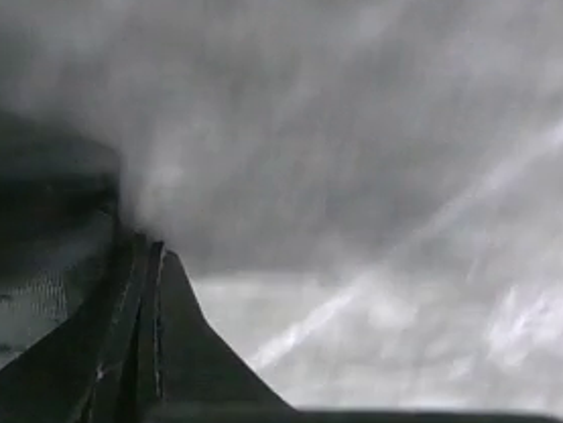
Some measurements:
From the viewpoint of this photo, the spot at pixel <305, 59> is 12.3 centimeters away.
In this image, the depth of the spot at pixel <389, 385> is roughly 18.7 centimeters.
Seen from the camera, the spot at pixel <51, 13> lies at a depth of 11.2 centimeters.
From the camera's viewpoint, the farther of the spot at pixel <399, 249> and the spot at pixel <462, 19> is the spot at pixel <399, 249>.
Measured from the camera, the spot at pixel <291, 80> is 12.5 centimeters away.
